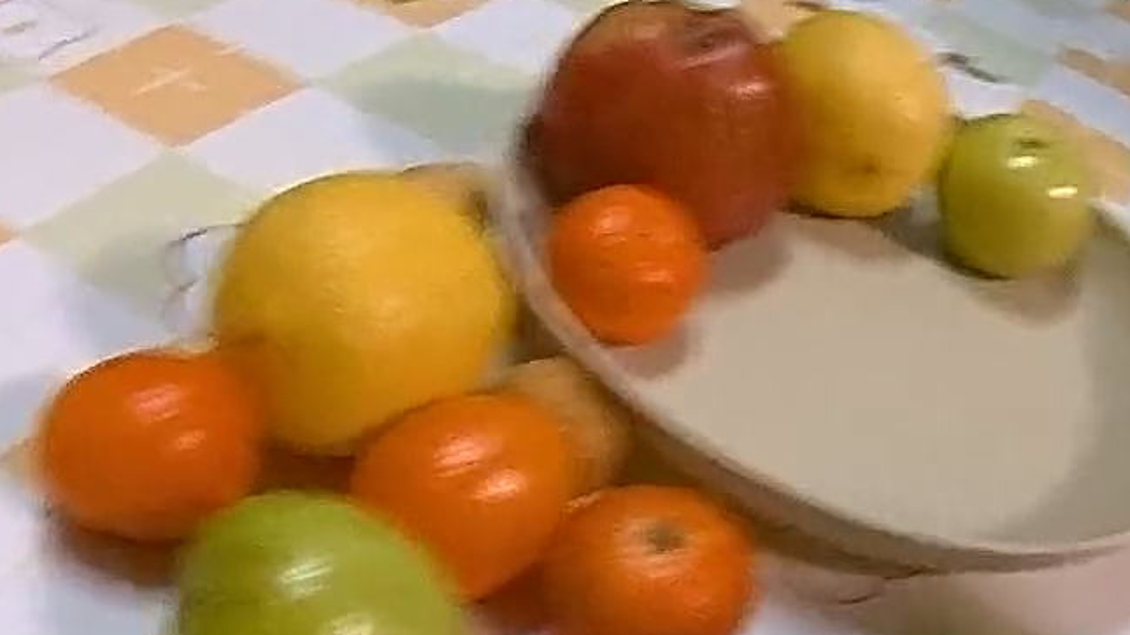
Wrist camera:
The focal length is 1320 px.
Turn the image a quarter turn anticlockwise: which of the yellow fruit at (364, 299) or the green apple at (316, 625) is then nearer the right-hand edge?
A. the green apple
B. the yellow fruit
A
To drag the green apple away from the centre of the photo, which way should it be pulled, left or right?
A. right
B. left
B
